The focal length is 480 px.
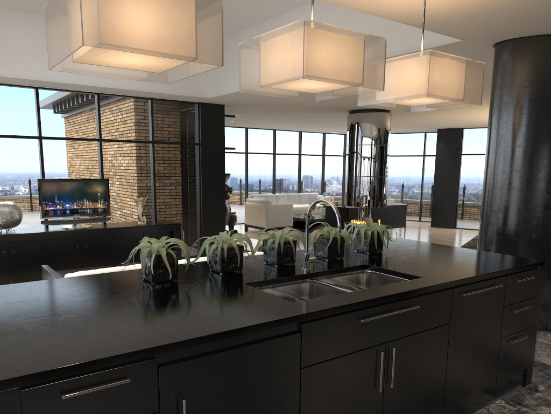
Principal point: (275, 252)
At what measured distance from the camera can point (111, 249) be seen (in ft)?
23.4

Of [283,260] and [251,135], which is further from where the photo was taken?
[251,135]

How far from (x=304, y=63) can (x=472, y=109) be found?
7807mm

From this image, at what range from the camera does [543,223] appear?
4130 mm

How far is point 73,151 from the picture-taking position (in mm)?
7261

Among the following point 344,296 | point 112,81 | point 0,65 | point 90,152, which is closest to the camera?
point 344,296

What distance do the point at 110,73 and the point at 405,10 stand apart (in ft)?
7.27

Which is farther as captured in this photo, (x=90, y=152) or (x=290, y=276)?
(x=90, y=152)

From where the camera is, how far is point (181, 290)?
224 cm

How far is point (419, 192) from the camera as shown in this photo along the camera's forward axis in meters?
14.9

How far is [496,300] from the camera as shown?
9.17 ft

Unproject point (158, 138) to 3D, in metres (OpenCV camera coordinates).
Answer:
(-1.97, -1.92, 8.01)

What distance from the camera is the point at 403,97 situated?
9.19ft

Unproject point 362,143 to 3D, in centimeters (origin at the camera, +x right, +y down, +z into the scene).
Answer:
(167, -208, 905)

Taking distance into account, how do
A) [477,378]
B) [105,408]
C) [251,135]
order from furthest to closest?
[251,135] → [477,378] → [105,408]

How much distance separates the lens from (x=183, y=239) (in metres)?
8.56

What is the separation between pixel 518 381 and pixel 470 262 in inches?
35.3

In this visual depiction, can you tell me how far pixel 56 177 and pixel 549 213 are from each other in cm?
650

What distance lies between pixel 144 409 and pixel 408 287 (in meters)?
1.40

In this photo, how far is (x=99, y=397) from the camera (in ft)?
4.80

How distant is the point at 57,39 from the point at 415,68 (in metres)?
1.88

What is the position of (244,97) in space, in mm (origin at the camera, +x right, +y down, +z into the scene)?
(-499, -2491, 7660)

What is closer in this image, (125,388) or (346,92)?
(125,388)
